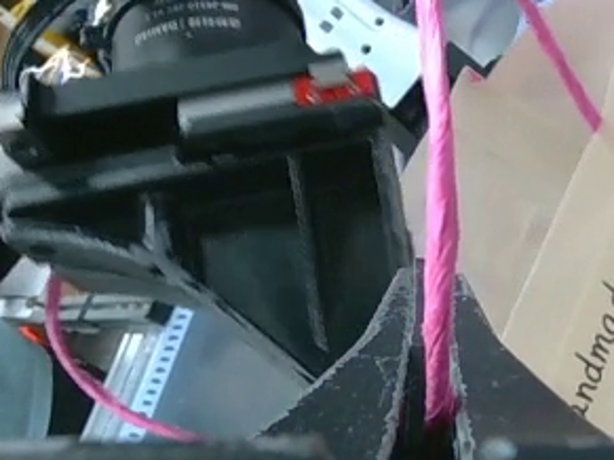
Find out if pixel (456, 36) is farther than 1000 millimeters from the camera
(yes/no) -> No.
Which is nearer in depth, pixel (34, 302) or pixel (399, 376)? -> pixel (399, 376)
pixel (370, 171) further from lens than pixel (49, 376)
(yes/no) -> No.
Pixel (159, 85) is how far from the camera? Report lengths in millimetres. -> 212
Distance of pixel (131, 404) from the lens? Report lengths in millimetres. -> 869
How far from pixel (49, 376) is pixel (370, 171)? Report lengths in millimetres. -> 853
